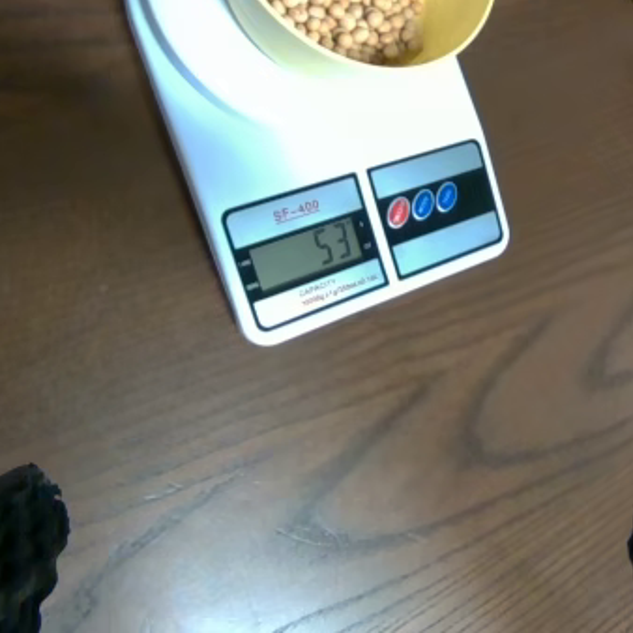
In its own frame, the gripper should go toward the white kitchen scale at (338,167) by 0.7 centimetres to the left and 0.1 centimetres up.
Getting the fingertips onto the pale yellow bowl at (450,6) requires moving 4.3 centimetres to the right, 6.9 centimetres up and 22.7 centimetres forward.
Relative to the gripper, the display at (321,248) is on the left.
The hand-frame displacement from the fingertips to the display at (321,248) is 1.5 centimetres to the left, 3.1 centimetres down and 18.9 centimetres forward.
